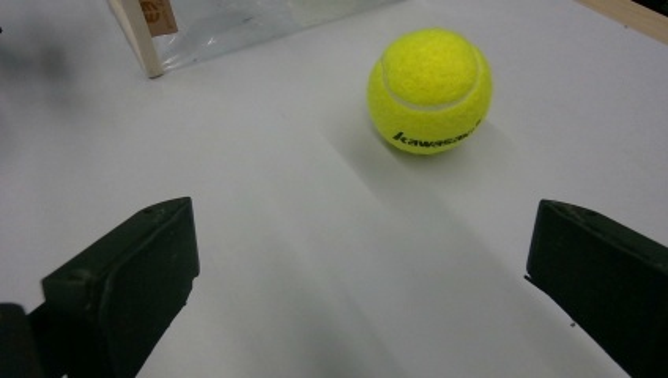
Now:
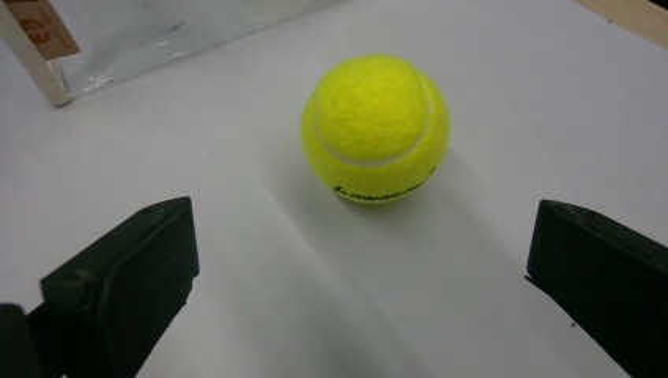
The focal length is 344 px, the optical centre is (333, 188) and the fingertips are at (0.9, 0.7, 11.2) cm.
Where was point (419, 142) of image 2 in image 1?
[471, 92]
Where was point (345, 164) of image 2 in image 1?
[409, 110]
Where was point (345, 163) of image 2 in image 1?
[409, 108]
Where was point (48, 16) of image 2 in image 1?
[162, 0]
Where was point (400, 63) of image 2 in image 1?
[455, 33]
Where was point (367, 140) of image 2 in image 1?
[430, 88]
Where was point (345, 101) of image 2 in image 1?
[412, 58]
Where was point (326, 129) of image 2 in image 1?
[395, 81]
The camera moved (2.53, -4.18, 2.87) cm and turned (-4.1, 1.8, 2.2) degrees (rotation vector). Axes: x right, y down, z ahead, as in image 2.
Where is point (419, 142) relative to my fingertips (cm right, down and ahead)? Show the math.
Match in image 1: (471, 92)
Lens distortion: small
Without the rotation = (471, 92) rotated by (4.1, -1.8, -2.2) degrees = (457, 61)
Disparity in y = 61 - 142 = -81 px
Pixels from centre = 61 - 188 = -127 px
Depth = (focal length * move down - pixels from centre * move ahead) / disparity = (344 * (-4.18) - (-127) * 2.87) / (-81) = (-1437.92 - (-364.49)) / (-81) = -1073.43 / (-81) = 13.3 cm
Right of the camera = (x - centre x) * depth / focal length = (419 - 333) * 13.3 / 344 = 3.3 cm
Down from the camera = (y - centre y) * depth / focal length = (142 - 188) * 13.3 / 344 = -1.8 cm
Offset = (right, down, depth) - fingertips = (3.3, -1.8, 13.3) - (0.9, 0.7, 11.2) = (2.4, -2.5, 2.1) cm
Between the fingers? no
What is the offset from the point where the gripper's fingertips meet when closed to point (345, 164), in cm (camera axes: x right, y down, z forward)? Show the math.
Match in image 1: (409, 110)
Lens distortion: small
Without the rotation = (409, 110) rotated by (4.1, -1.8, -2.2) degrees = (396, 82)
Disparity in y = 82 - 164 = -82 px
Pixels from centre = 82 - 188 = -106 px
Depth = (focal length * move down - pixels from centre * move ahead) / disparity = (344 * (-4.18) - (-106) * 2.87) / (-82) = (-1437.92 - (-304.22)) / (-82) = -1133.7 / (-82) = 13.8 cm
Right of the camera = (x - centre x) * depth / focal length = (345 - 333) * 13.8 / 344 = 0.5 cm
Down from the camera = (y - centre y) * depth / focal length = (164 - 188) * 13.8 / 344 = -1.0 cm
Offset = (right, down, depth) - fingertips = (0.5, -1.0, 13.8) - (0.9, 0.7, 11.2) = (-0.4, -1.7, 2.6) cm
Between the fingers? no
